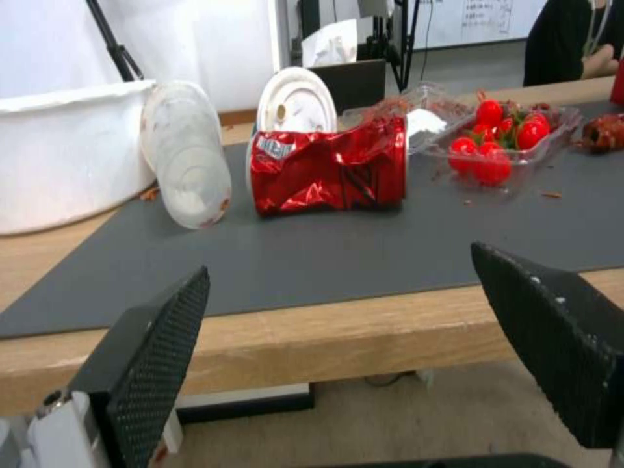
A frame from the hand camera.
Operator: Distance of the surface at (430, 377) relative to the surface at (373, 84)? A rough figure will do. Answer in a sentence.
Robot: The straight-line distance between the surface at (373, 84) and the surface at (430, 377) is 83cm.
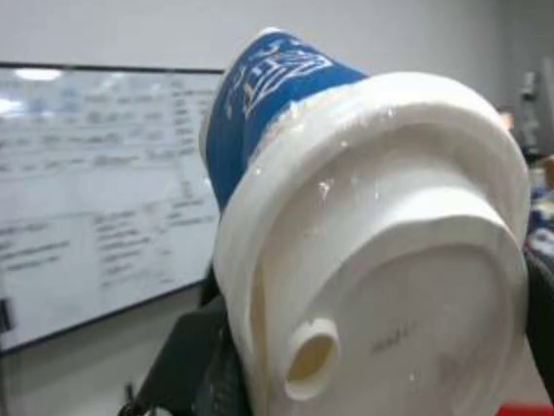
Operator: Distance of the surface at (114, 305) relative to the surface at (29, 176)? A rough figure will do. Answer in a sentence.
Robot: The straight-line distance between the surface at (29, 176) and the surface at (114, 305) is 56cm.
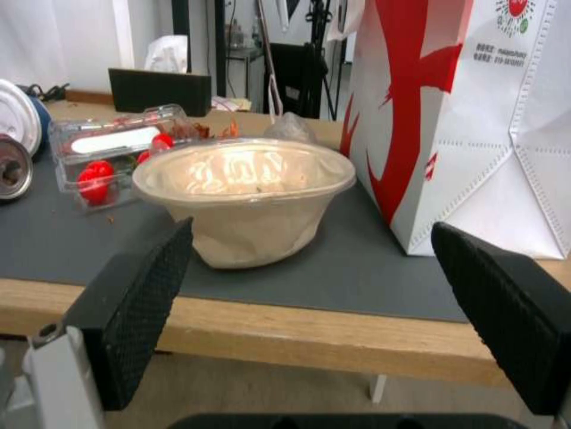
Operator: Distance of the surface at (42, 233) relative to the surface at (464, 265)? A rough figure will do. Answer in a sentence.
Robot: The straight-line distance between the surface at (464, 265) and the surface at (42, 233) is 38cm.
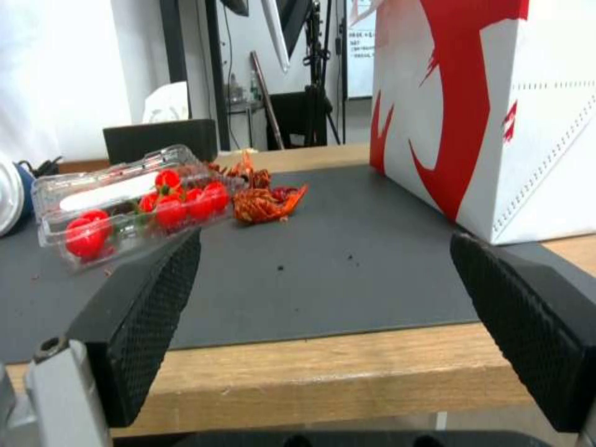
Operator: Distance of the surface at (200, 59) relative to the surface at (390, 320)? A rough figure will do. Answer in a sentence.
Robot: The straight-line distance between the surface at (390, 320) and the surface at (200, 59) is 111cm.
